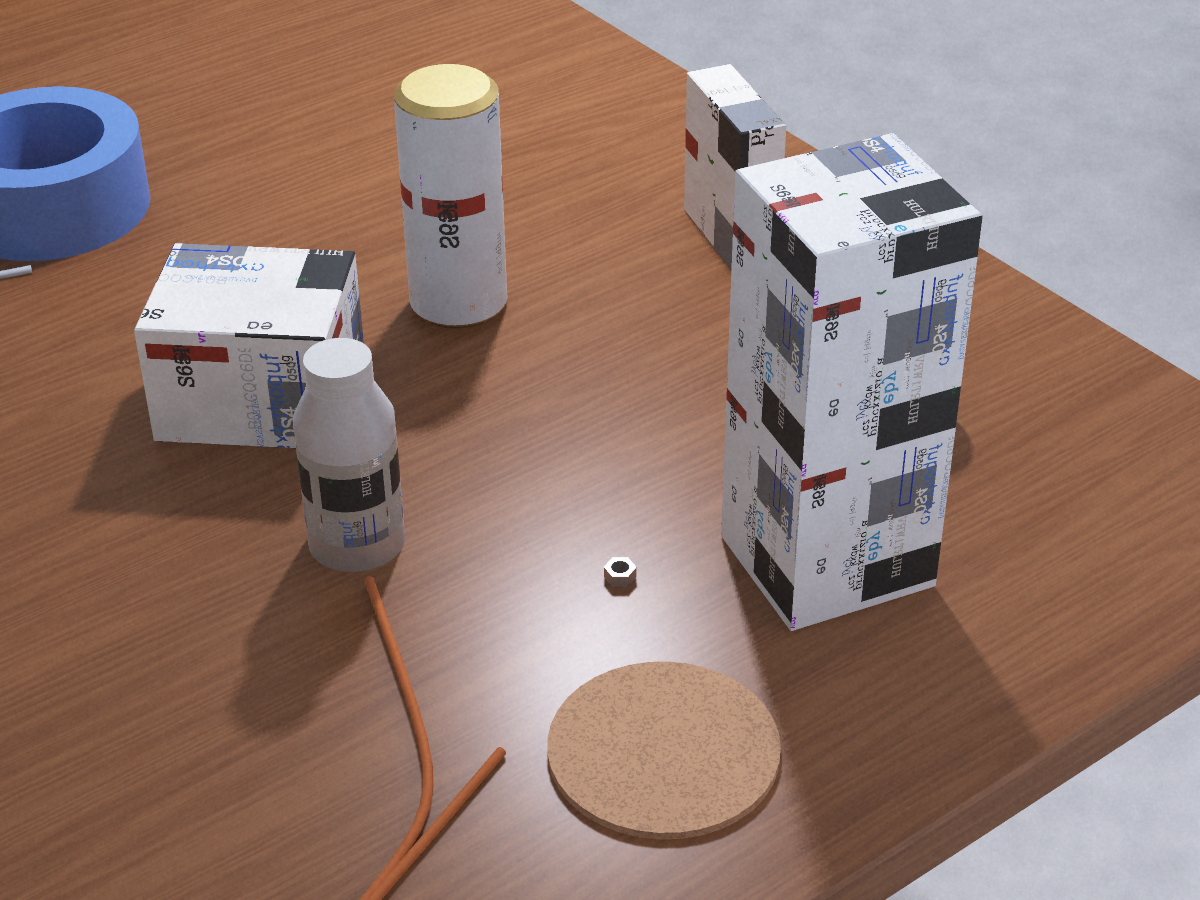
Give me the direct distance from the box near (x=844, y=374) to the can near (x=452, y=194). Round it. ~29cm
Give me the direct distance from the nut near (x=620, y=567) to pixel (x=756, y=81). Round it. ~184cm
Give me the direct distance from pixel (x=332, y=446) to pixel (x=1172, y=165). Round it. ~185cm
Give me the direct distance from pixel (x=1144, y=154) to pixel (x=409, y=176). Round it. ~170cm
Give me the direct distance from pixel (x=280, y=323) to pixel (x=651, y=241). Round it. ~26cm
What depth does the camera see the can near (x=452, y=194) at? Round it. ~105cm
